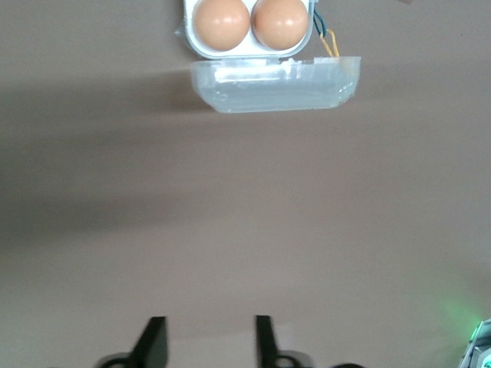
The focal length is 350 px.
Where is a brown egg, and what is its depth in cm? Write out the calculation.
Pixel: (221, 22)
Endpoints: (198, 4), (245, 36)
Apparent size = sqrt((245 - 198)^2 + (36 - 4)^2) = 57 px
Actual size: about 3.9 cm
Distance from the camera = focal length * actual size / apparent size = 350 * 3.9 / 57 = 23.9 cm
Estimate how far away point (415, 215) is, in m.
0.440
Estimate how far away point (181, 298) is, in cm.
43.2
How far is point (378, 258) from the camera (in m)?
0.462
